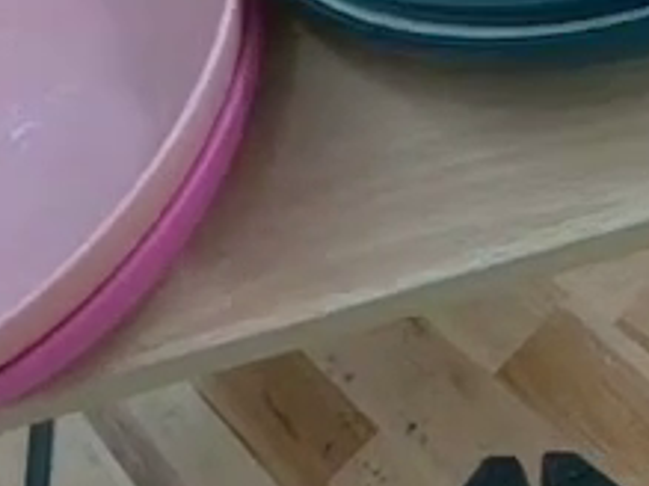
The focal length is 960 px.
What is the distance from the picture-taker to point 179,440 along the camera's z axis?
409 mm

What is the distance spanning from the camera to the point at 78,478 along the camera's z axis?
0.421 m

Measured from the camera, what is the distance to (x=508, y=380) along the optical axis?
36.0 centimetres

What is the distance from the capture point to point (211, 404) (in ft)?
1.353

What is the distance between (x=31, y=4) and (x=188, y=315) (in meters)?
0.122

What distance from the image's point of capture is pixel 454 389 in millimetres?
367

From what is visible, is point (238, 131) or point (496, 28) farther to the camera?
point (238, 131)

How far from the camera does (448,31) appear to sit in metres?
0.208

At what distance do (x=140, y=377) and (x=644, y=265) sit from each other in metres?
0.205

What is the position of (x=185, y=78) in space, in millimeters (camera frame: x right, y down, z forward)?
(-35, -43, 264)

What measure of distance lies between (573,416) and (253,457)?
5.17 inches

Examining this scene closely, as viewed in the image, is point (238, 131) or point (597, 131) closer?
point (597, 131)

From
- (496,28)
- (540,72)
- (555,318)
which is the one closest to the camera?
(496,28)

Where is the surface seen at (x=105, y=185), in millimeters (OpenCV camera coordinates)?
(-56, -14, 262)

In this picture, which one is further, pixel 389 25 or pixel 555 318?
pixel 555 318

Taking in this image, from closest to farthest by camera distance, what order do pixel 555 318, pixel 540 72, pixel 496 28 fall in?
1. pixel 496 28
2. pixel 540 72
3. pixel 555 318

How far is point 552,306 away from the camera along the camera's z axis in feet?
1.203

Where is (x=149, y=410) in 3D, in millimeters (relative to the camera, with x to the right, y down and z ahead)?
(-74, 73, 424)

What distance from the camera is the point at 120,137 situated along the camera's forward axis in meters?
0.269

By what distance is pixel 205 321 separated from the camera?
238 mm

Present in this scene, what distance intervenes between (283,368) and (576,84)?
0.214 metres

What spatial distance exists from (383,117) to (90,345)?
0.093 m

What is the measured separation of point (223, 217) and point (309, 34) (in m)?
0.059
